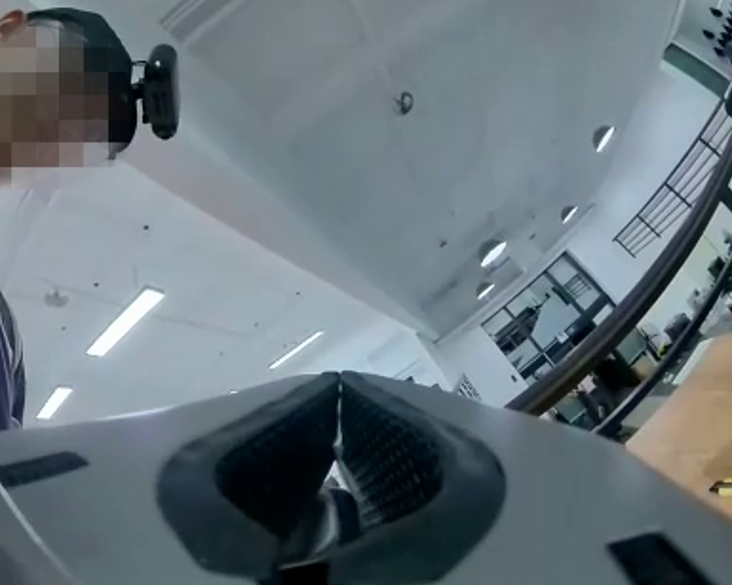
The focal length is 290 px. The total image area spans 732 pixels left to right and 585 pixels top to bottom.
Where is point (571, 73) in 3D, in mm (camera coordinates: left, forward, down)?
(-3229, 3056, -3125)

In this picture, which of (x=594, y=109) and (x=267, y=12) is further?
(x=594, y=109)

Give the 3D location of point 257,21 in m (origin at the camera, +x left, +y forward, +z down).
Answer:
(0.722, 1.313, -1.789)

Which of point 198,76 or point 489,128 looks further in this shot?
point 489,128

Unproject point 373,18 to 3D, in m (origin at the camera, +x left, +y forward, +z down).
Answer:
(-0.101, 1.675, -2.197)

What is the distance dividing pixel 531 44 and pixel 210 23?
3.699 metres

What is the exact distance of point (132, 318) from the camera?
6.917 ft

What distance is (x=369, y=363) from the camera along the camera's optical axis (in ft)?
18.850

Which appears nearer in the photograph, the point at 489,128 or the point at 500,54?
the point at 500,54

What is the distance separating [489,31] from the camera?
7.295 feet

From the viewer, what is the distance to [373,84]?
2.221 metres

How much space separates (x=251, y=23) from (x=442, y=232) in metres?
4.093

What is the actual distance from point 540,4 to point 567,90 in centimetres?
163.2

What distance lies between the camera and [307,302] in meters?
5.128

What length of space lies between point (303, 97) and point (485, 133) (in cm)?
268.1

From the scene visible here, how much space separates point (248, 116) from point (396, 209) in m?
2.430

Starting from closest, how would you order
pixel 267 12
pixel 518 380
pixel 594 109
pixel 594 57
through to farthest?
1. pixel 267 12
2. pixel 594 57
3. pixel 594 109
4. pixel 518 380

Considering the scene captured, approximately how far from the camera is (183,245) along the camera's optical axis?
2.737 m

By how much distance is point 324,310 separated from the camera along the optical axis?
221.51 inches

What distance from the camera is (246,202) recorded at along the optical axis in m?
1.129

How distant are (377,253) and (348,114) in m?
2.266

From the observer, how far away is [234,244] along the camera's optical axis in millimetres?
3146

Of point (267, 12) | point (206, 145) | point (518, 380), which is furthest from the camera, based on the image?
point (518, 380)
